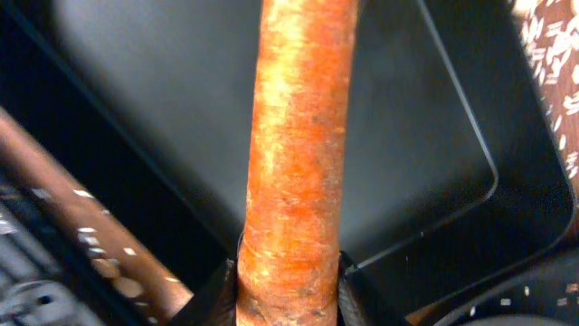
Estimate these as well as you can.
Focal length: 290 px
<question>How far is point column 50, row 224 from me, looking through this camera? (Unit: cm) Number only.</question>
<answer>17.6</answer>
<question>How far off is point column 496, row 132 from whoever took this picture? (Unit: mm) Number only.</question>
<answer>160</answer>
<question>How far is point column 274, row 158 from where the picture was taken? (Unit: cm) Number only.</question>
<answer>7.5</answer>
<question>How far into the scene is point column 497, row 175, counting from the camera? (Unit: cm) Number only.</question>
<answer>17.8</answer>
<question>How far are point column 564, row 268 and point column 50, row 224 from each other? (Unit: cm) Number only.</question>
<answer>34.4</answer>
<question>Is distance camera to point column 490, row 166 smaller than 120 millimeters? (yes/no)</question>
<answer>No</answer>
